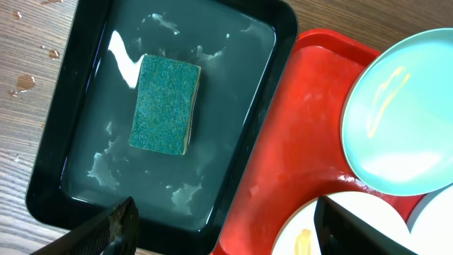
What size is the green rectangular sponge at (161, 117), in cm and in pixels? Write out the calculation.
Physical span ≈ 8.9 cm
Edges: (155, 151), (172, 59)
Span in the image = √((172 − 155)² + (151 − 59)²) = 94 px
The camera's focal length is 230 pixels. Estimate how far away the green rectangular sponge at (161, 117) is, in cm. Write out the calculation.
Depth = focal length × physical span / span in the image = 230 × 8.9 / 94 = 21.8 cm
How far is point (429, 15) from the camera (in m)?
0.262
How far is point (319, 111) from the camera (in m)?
0.265
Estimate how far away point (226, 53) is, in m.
0.244
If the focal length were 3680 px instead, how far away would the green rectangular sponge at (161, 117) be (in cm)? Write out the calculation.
Depth = focal length × physical span / span in the image = 3680 × 8.9 / 94 = 348.4 cm
